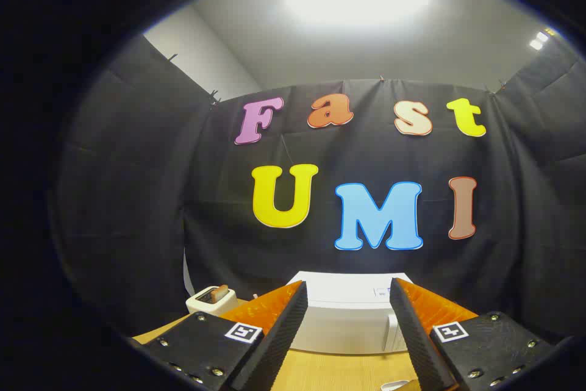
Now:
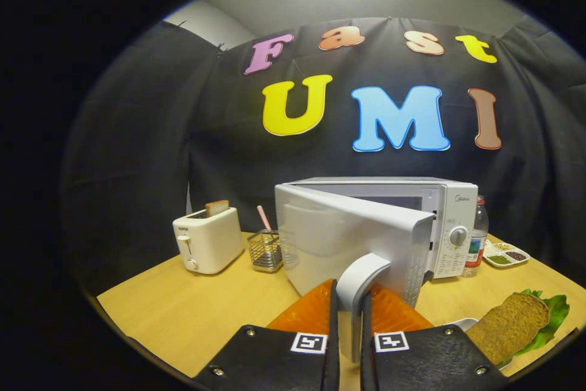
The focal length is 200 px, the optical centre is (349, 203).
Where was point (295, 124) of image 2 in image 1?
[283, 217]
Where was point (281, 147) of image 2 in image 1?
[271, 232]
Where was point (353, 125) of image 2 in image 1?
[336, 224]
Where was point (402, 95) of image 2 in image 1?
[383, 194]
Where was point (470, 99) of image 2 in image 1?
[449, 191]
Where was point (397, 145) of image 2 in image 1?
[375, 245]
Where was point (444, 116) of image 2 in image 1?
[421, 214]
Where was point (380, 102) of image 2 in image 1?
[361, 202]
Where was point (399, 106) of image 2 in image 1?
[379, 206]
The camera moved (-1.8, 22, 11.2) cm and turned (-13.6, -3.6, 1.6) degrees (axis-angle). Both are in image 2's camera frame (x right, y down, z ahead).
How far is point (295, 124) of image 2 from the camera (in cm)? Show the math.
Same point in image 1: (283, 217)
Lens distortion: too large to triangulate
Depth by eye ~ 68.9 cm
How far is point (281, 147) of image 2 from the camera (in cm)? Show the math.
Same point in image 1: (271, 232)
Lens distortion: too large to triangulate
Depth by eye ~ 71.3 cm
